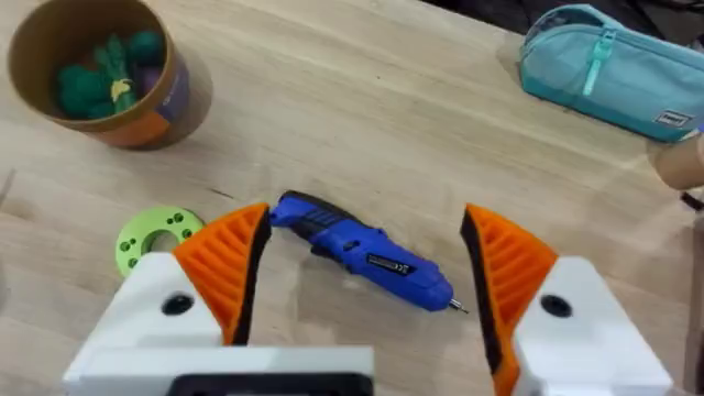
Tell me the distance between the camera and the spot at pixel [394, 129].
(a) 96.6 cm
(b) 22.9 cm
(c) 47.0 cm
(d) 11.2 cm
(c)
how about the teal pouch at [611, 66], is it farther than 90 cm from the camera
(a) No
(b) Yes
(a)
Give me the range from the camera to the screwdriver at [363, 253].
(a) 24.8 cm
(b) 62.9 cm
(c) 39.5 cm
(c)
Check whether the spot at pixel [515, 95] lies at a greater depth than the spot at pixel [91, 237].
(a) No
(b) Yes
(b)
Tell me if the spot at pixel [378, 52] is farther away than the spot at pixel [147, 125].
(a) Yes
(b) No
(a)
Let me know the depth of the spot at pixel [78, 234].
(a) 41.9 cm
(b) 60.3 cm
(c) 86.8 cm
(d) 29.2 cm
(a)
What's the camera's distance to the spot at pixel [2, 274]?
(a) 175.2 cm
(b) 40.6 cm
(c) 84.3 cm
(b)
